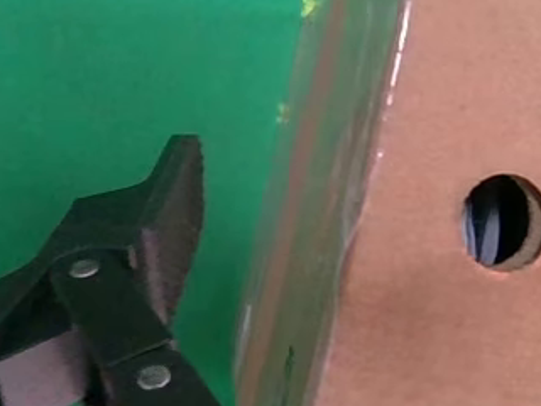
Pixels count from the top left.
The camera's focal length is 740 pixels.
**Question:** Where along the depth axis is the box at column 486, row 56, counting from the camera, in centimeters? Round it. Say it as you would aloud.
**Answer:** Thirteen centimetres.

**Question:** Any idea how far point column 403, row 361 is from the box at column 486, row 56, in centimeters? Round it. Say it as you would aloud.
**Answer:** Six centimetres.

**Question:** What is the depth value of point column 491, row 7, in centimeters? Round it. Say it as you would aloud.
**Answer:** Thirteen centimetres.

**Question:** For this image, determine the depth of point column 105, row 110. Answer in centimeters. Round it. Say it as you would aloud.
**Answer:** Thirty-eight centimetres.

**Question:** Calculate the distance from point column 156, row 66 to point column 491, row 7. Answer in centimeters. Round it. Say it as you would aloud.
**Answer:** Twenty-six centimetres.

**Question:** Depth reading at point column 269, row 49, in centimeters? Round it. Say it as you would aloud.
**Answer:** Thirty-seven centimetres.

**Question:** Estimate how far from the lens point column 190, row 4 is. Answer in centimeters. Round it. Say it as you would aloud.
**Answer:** Thirty-seven centimetres.

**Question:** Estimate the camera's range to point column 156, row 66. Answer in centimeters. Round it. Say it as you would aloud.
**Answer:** Thirty-seven centimetres.

